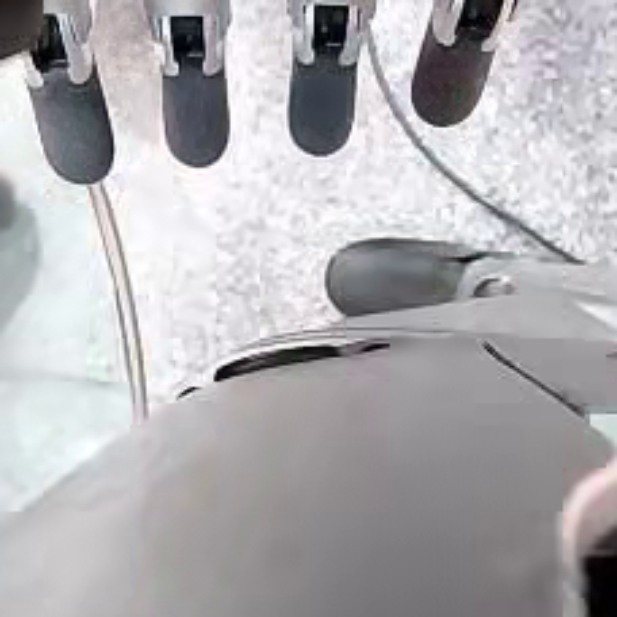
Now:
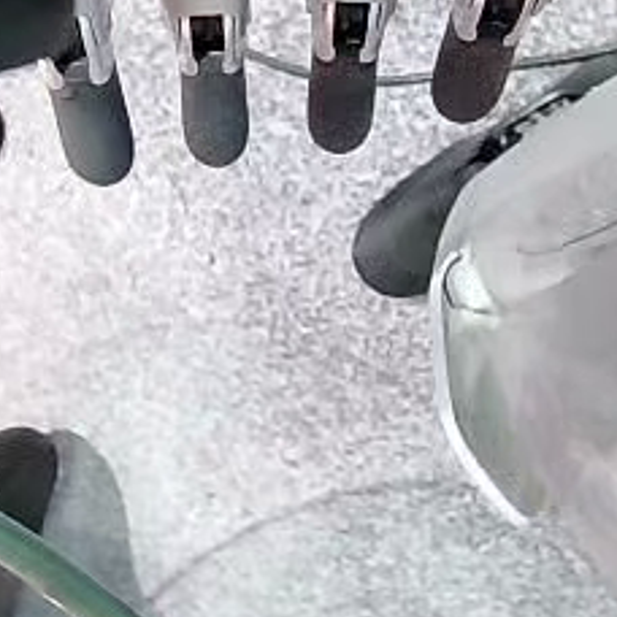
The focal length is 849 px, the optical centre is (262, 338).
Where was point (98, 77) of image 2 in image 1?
on the gripper
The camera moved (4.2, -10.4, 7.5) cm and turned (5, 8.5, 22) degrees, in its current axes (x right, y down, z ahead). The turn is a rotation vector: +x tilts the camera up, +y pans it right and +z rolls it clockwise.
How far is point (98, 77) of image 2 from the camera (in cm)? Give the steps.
Match in image 1: it moves with the camera, so can't triangulate
Depth ≈ 13.9 cm
